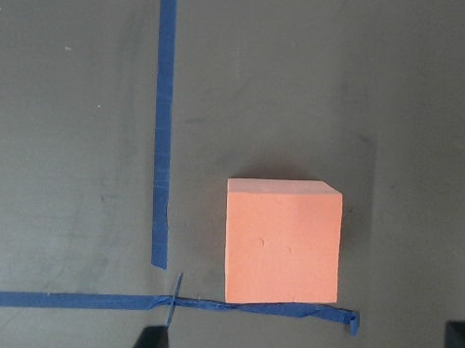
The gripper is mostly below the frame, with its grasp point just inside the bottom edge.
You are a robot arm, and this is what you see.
### What lateral correction lines the TCP up with the orange block at (284, 223)?
Left 0.5 cm

### How far should I advance the hand so its fingertips are level with the orange block at (284, 223)?
~8.0 cm

### I'd like to know the vertical offset, gripper frame, from my fingers' line to the orange block at (284, 223).
Up 2.2 cm

